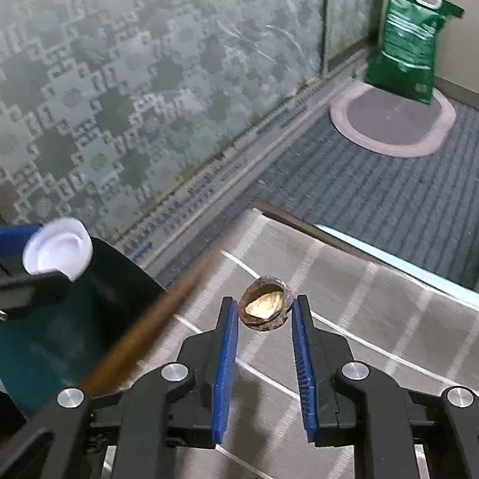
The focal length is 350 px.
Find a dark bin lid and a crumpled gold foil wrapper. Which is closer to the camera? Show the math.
Dark bin lid: pixel (96, 320), depth ≈ 50.7 cm
Crumpled gold foil wrapper: pixel (265, 303), depth ≈ 12.5 cm
Depths: 12.5 < 50.7
Answer: crumpled gold foil wrapper
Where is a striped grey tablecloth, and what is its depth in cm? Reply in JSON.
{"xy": [378, 343], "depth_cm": 15.9}
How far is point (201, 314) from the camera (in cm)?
15.9
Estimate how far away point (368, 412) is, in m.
0.063
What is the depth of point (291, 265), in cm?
18.1
